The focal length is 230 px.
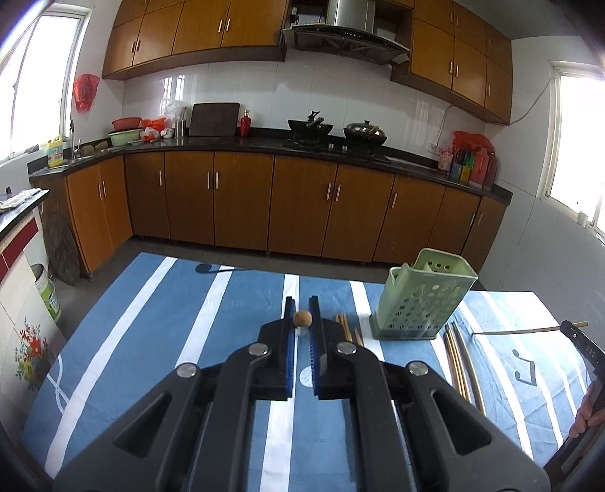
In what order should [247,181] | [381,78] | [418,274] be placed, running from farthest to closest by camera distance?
[381,78] > [247,181] > [418,274]

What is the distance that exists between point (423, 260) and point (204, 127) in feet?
6.324

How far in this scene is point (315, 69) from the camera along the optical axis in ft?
4.863

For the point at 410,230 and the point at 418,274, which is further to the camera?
the point at 410,230

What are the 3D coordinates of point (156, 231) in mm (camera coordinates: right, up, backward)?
(-1130, 122, -1558)

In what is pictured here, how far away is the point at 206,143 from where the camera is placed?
134.7 centimetres

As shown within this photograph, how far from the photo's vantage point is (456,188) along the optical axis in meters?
1.372

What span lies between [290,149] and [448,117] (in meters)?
1.598

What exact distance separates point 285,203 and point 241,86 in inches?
44.39

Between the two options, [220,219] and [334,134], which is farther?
[334,134]

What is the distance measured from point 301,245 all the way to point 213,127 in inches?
47.91

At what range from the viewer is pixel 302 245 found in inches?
63.68

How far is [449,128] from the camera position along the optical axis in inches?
64.99

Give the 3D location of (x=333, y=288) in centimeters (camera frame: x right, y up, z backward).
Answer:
(6.2, -8.1, -45.0)

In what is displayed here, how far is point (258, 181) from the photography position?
1386 mm

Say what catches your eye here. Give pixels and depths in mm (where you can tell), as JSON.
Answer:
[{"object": "blue striped tablecloth", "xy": [151, 333], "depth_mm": 282}, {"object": "green perforated utensil holder", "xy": [420, 298], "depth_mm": 298}, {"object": "wooden chopstick", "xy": [302, 319]}]

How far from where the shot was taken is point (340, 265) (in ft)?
5.578

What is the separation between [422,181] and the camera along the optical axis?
136.6cm
